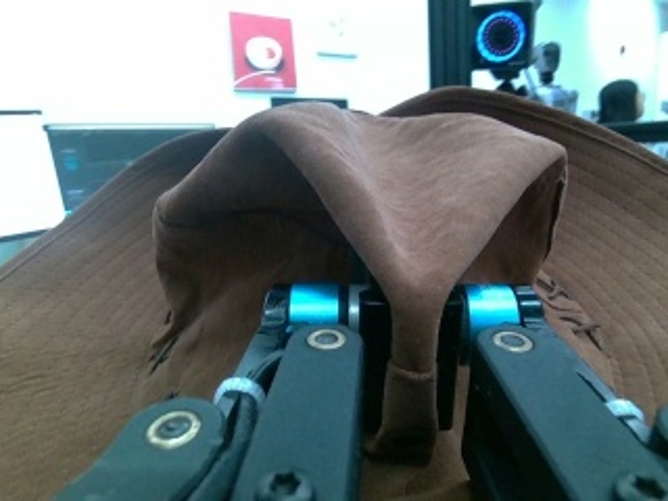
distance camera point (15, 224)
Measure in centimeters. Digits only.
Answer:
133.7
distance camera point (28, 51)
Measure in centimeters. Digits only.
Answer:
214.7
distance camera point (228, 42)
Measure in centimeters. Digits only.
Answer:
275.4
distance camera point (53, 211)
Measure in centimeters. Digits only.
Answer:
140.6
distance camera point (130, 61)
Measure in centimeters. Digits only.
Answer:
243.8
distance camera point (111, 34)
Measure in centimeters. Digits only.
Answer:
235.4
